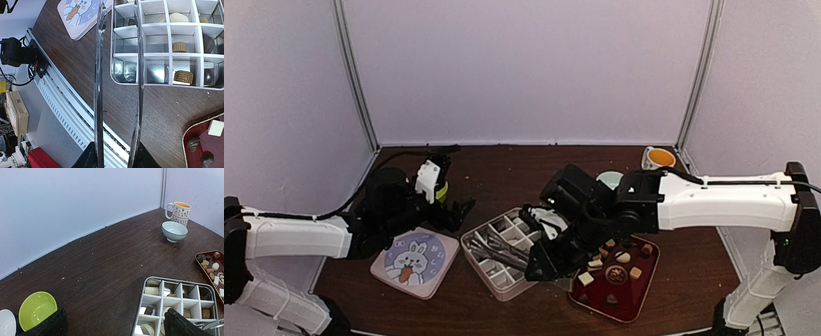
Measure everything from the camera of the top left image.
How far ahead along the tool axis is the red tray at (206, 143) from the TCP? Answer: 0.036 m.
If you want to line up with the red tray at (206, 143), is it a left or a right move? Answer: Right.
